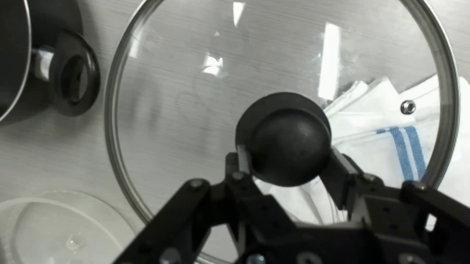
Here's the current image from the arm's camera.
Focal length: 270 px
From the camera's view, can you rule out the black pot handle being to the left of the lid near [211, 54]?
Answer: No
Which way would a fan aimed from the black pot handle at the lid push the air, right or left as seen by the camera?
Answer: Right
